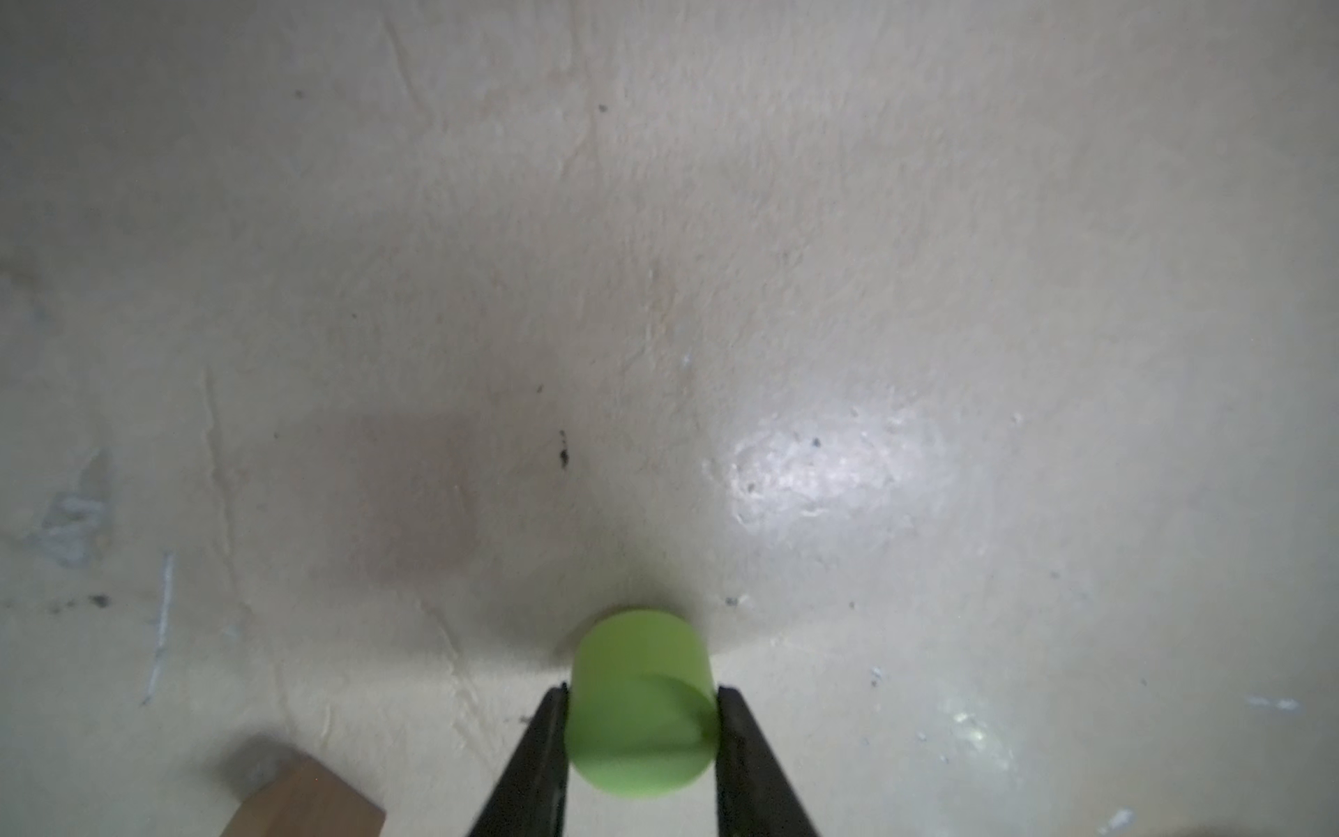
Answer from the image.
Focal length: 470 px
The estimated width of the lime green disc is 0.027 m.
